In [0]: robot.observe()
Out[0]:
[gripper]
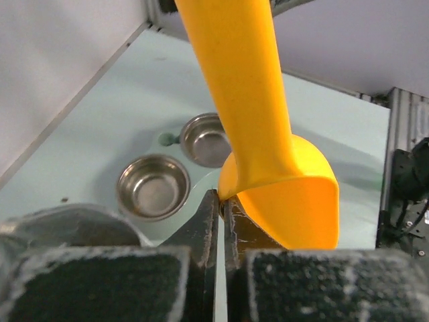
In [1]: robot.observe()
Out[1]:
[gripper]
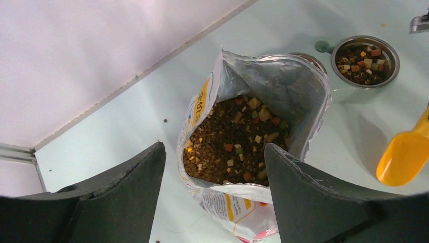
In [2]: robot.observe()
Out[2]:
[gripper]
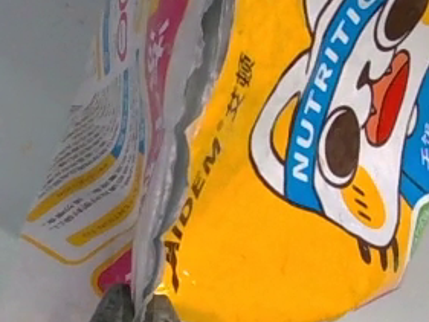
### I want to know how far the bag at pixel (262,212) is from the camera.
About 7.3 inches.

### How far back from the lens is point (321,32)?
About 7.7 inches.

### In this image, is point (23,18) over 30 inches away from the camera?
Nope.

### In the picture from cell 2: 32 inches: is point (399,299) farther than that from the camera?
Nope.

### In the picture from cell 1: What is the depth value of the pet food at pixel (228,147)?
About 16.4 inches.

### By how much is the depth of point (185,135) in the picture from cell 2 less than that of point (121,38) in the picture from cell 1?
14.2 inches.

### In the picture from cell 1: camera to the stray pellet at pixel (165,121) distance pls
About 22.1 inches.

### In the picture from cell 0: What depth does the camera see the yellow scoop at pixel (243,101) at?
About 3.5 inches.

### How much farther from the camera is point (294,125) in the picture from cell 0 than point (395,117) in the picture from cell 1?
8.0 inches.

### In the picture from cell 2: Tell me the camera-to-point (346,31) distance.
About 8.1 inches.

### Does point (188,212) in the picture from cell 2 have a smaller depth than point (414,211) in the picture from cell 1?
Nope.

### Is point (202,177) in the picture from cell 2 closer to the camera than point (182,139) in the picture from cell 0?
Yep.

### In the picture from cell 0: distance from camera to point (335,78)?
About 31.5 inches.

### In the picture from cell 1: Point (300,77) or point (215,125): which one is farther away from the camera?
Point (215,125).

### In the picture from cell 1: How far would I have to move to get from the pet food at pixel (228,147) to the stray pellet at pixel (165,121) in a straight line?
About 8.6 inches.

